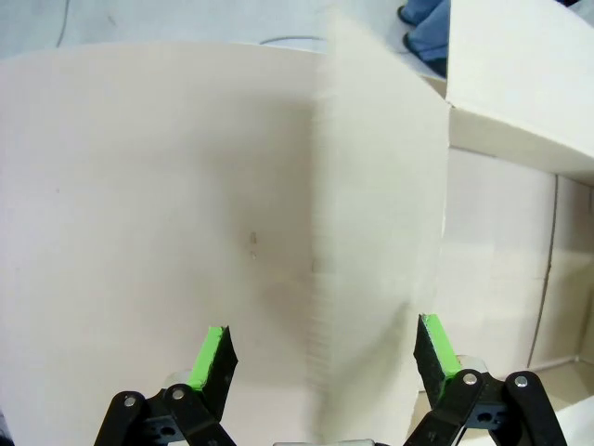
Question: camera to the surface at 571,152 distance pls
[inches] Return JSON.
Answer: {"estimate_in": 8.5}

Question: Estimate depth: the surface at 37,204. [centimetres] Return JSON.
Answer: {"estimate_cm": 25.2}

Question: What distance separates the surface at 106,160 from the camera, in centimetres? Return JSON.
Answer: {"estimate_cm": 25.9}

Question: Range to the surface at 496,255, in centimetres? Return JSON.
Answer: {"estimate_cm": 30.7}

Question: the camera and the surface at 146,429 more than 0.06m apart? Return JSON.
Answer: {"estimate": true}

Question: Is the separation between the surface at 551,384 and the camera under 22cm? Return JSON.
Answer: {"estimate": false}

